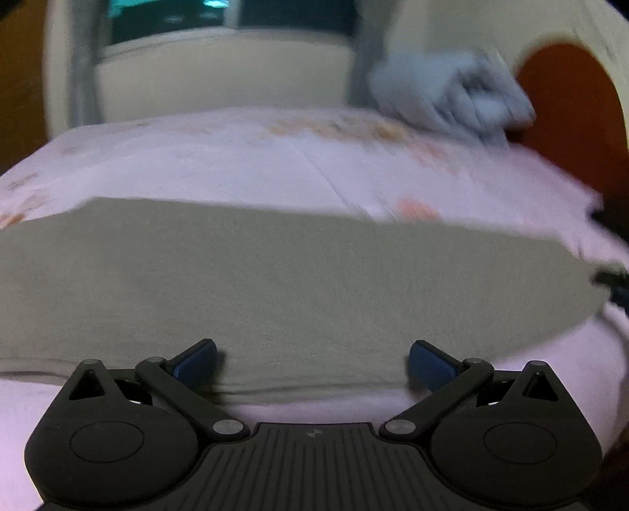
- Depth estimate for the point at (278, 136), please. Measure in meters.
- 0.591 m
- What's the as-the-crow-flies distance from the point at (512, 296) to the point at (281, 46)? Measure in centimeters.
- 182.8 cm
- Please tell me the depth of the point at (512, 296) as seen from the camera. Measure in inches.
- 8.9 in
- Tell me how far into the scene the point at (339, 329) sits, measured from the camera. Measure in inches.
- 7.4 in
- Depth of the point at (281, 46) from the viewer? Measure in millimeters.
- 1358 mm
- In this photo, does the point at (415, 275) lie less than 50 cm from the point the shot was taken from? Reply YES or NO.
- YES
